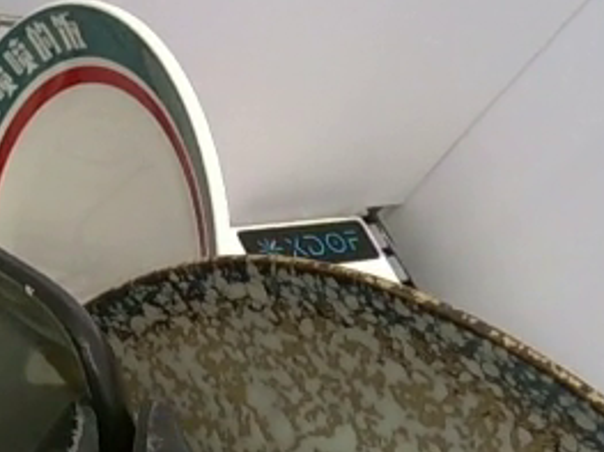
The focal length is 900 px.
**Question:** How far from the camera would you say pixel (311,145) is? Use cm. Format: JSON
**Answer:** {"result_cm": 56.8}

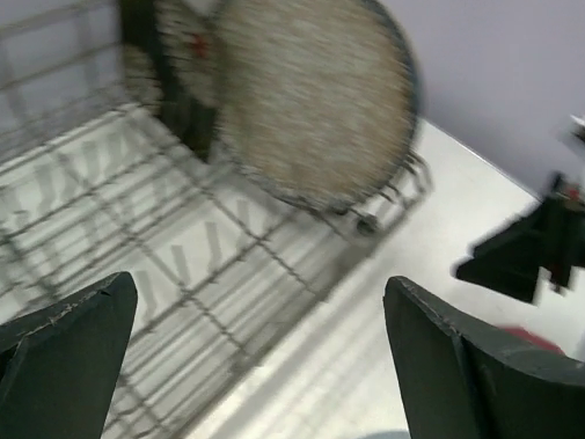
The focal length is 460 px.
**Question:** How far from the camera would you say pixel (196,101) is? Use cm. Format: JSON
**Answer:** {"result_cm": 53.9}

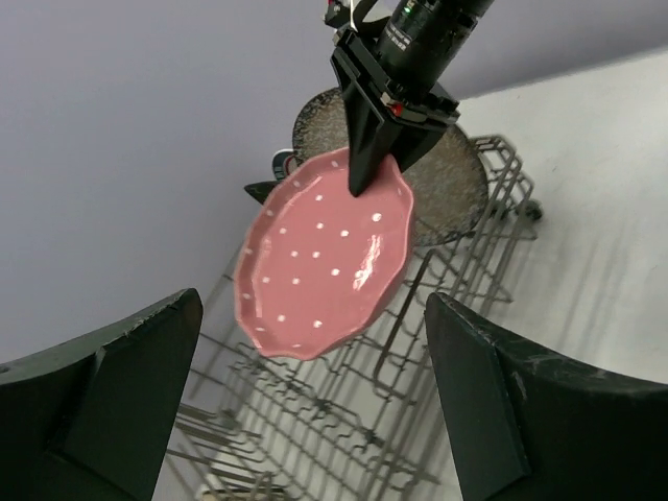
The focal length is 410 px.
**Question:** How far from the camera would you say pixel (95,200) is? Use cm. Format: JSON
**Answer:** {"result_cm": 60.4}

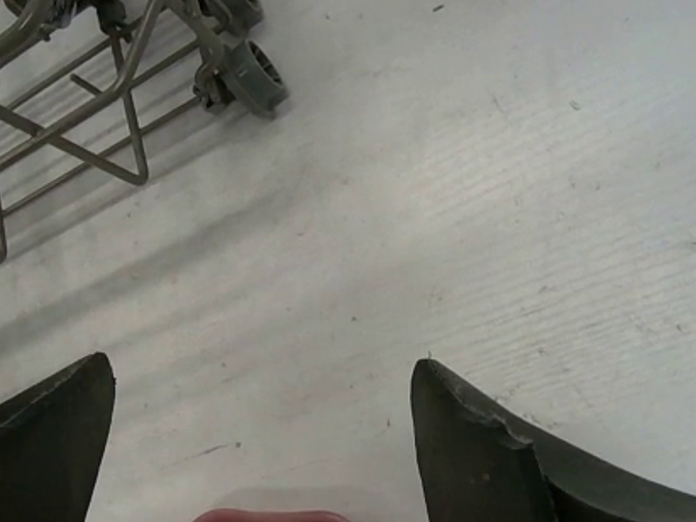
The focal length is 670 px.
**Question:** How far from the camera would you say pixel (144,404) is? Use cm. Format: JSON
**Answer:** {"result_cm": 29.7}

